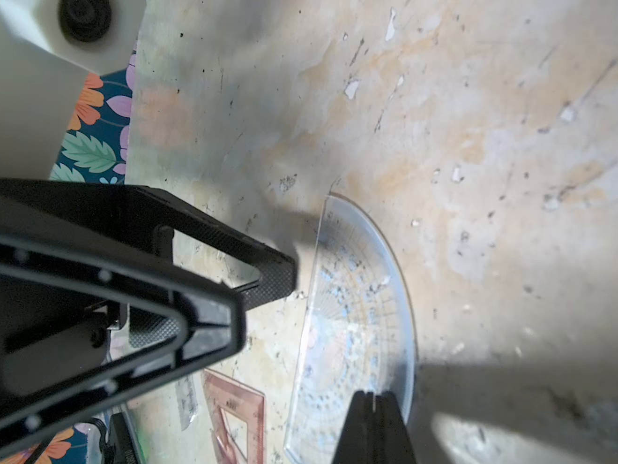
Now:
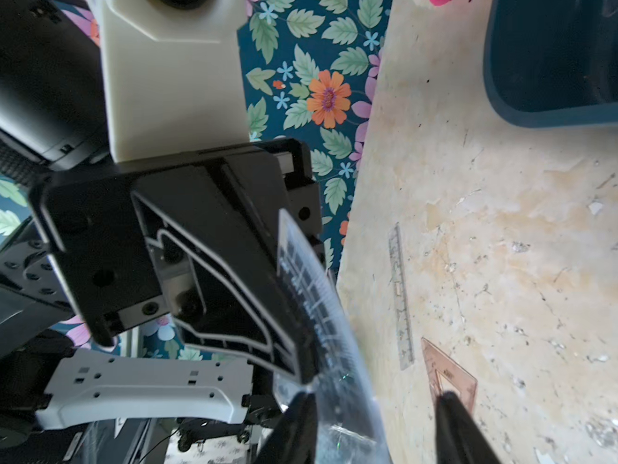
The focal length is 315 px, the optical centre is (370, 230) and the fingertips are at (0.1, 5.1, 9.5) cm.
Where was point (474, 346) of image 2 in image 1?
[257, 346]
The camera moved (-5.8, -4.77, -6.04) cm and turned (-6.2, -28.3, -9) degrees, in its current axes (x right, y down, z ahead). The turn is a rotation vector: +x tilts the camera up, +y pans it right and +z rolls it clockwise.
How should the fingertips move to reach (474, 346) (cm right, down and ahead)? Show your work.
In image 1: (257, 346)
Lens distortion: small
Without the rotation = (257, 346) rotated by (6.2, 28.3, 9) degrees = (405, 297)
Shift in x = 405 − 474 = -69 px
Pixels from centre = 405 − 370 = 35 px
Depth = (focal length × move right − pixels from centre × move ahead) / shift = (315 × (-5.8) − 35 × (-6.04)) / (-69) = (-1827 − (-211.4)) / (-69) = -1615.6 / (-69) = 23.4 cm
Right of the camera ≈ 7.7 cm
Down from the camera ≈ 8.1 cm
Offset = (right, down, depth) − fingertips = (7.7, 8.1, 23.4) − (0.1, 5.1, 9.5) = (7.6, 3.0, 13.9) cm
Would closing now pinch that exact spot? no
